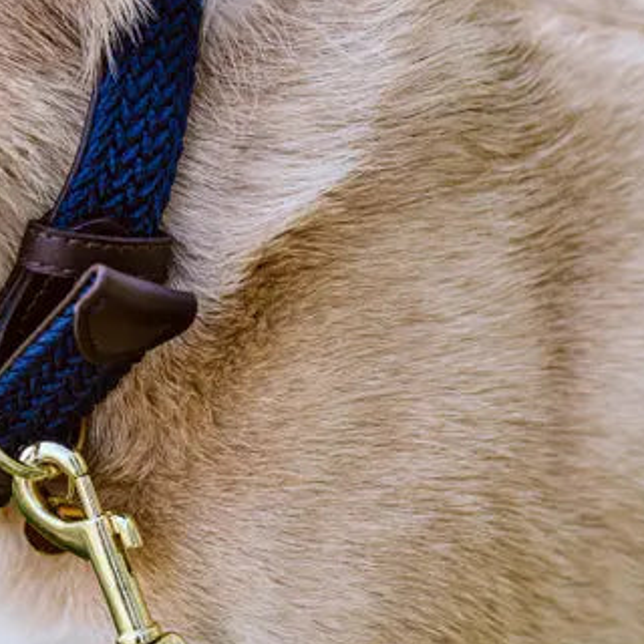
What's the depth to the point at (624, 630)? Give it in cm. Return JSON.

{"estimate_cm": 55.8}

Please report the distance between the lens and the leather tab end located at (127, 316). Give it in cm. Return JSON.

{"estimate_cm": 48.5}

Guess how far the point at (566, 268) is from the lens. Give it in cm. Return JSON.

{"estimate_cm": 54.3}

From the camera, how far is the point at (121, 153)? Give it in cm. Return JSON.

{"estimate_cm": 50.2}

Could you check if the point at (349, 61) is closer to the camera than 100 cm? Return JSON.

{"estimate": true}

